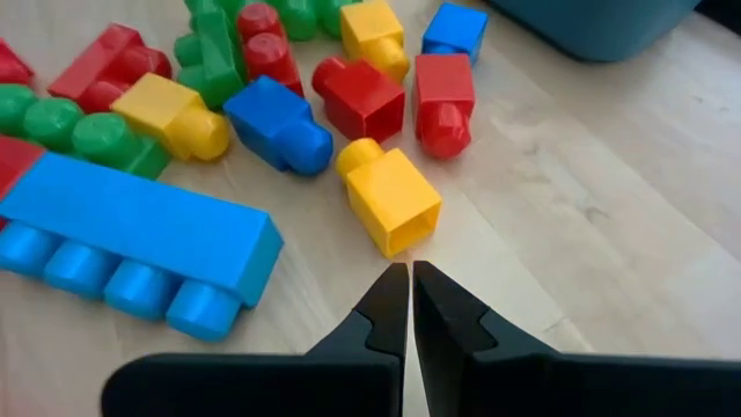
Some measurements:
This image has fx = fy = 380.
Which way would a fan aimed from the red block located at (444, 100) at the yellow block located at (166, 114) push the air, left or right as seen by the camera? Left
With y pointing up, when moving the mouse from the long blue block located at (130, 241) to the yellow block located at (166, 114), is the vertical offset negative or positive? Positive
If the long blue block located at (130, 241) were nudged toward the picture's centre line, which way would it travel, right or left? Right
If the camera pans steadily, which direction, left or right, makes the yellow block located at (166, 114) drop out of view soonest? Right
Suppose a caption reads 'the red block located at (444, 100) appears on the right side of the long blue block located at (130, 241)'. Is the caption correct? Yes
